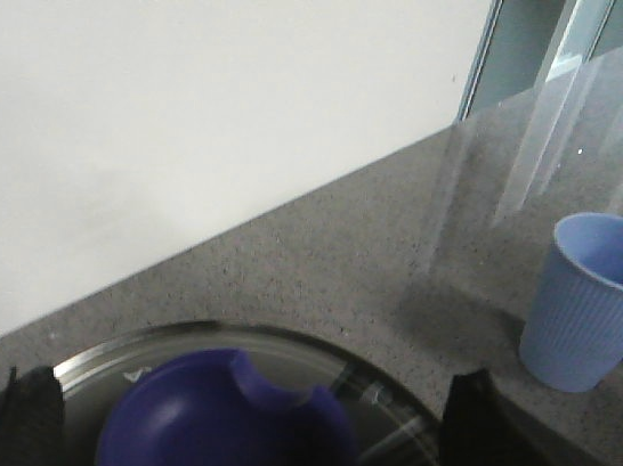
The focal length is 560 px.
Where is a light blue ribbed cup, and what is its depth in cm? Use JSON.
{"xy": [571, 346], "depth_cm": 37.5}
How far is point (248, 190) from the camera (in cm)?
51.4
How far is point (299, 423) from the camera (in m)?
0.15
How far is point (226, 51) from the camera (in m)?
0.42
